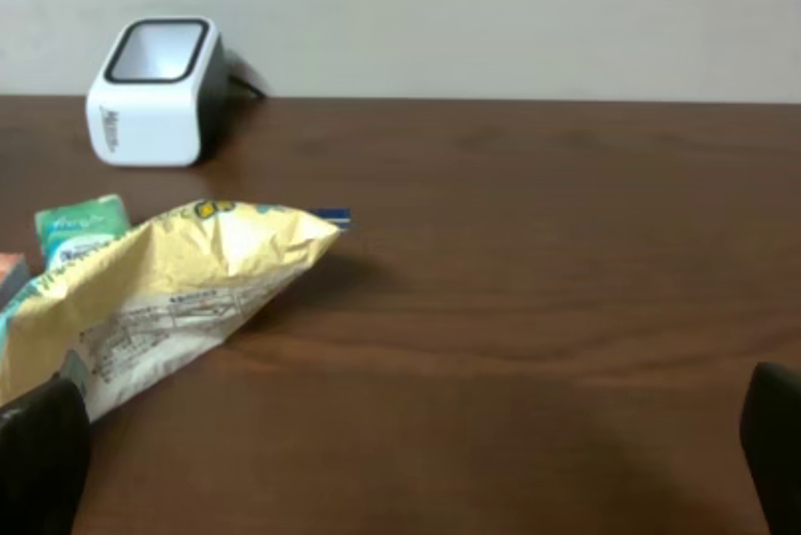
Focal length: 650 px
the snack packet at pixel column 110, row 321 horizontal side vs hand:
Left
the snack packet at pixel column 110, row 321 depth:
28 centimeters
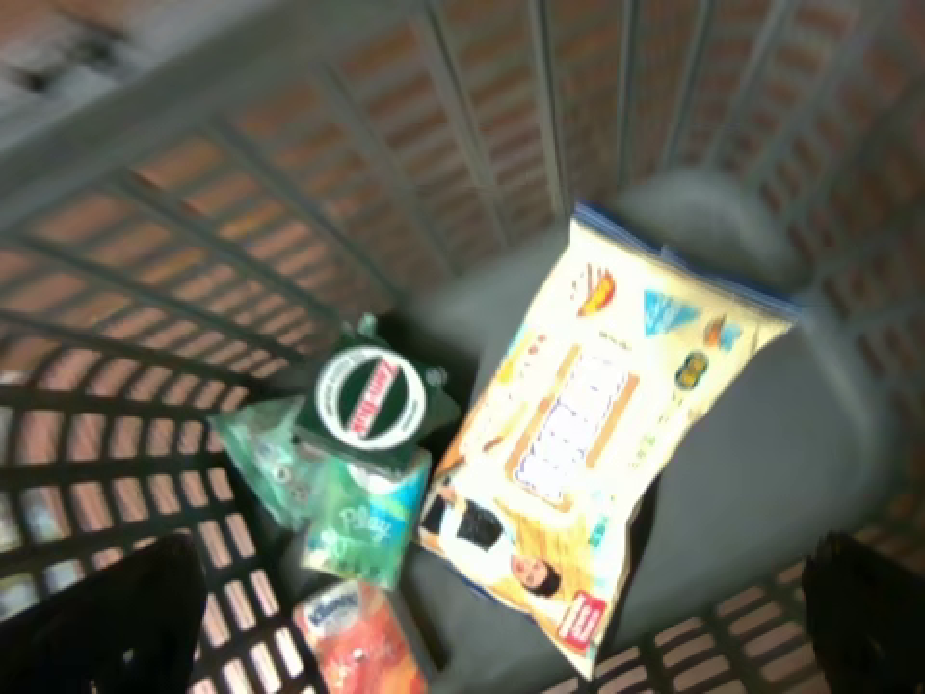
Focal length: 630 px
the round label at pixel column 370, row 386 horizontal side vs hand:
Left
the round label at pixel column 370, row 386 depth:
34 centimeters
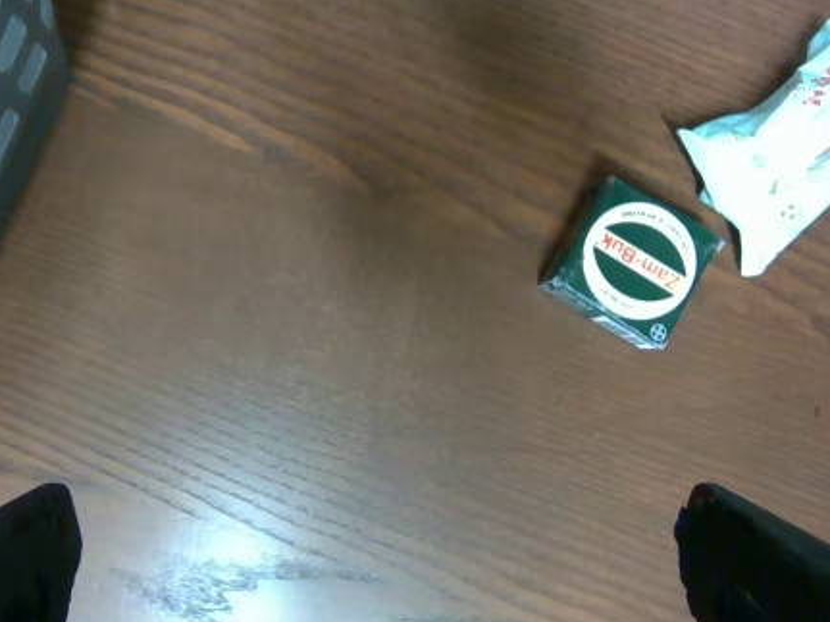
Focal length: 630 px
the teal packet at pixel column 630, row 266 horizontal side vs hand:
Right
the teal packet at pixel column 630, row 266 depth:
30 centimeters
